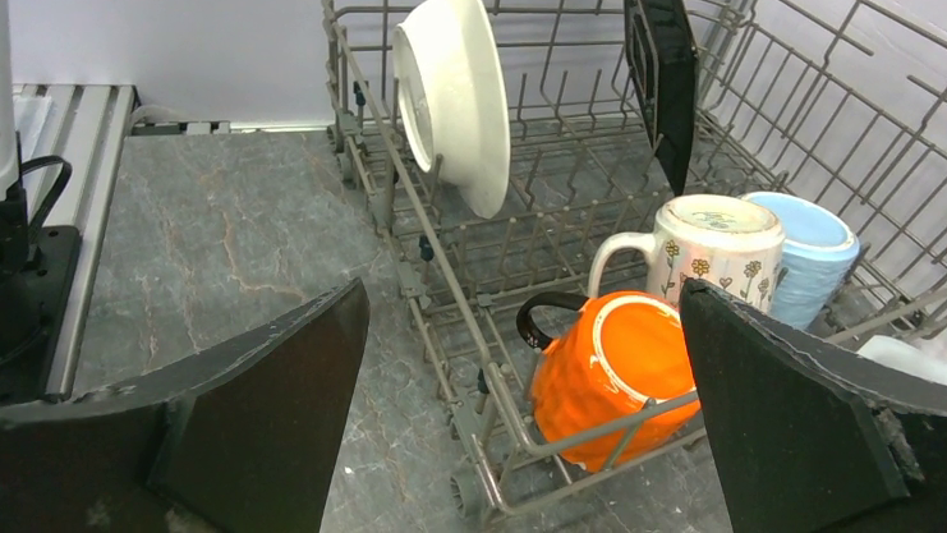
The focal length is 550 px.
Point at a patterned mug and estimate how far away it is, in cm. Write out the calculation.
Location: (713, 239)
Edge pixels: (605, 241), (779, 258)
Size in pixels = sqrt((779 - 605)**2 + (258 - 241)**2) = 175 px
Real size ~ 11.3 cm
Distance = focal length * real size / size in pixels = 550 * 11.3 / 175 = 35.5 cm
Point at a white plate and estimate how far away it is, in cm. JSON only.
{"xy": [454, 108], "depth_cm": 38.1}
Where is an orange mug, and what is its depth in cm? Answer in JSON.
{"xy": [616, 366], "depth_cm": 29.9}
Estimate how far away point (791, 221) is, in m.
0.443
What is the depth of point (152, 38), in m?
0.554
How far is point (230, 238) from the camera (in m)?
0.467
